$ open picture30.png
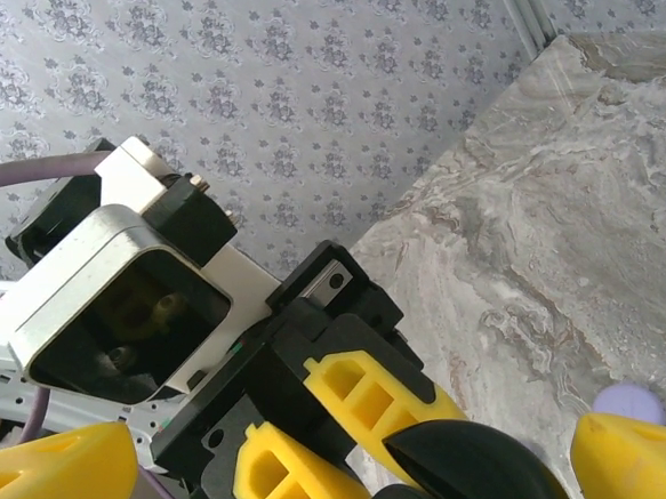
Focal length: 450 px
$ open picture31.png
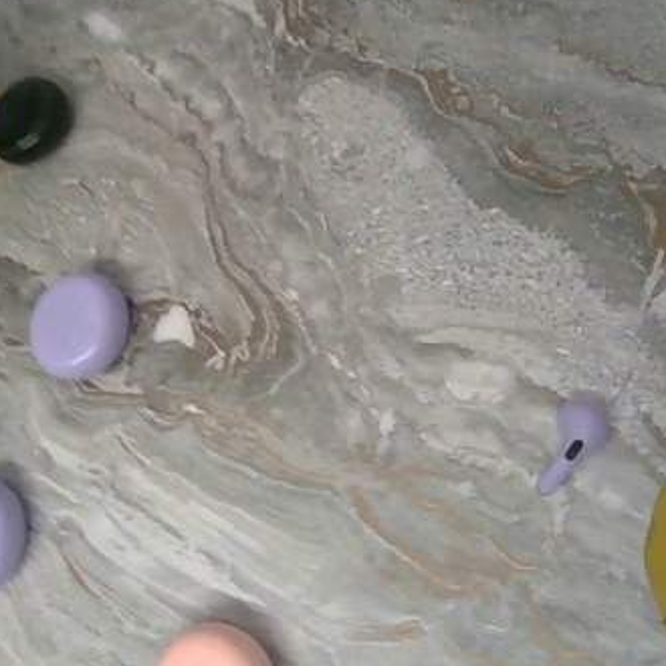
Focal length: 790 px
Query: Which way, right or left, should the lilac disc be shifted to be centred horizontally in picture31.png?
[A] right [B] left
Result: A
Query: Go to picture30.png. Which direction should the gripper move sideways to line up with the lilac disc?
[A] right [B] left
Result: A
